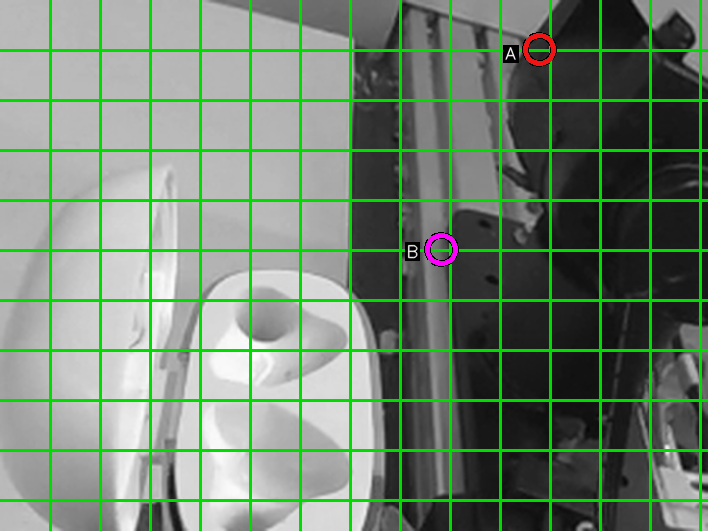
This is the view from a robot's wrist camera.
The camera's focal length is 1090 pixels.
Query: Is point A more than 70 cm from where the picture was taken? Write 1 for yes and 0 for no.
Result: 0
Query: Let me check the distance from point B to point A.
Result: about 13.6 cm
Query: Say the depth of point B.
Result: about 48.1 cm
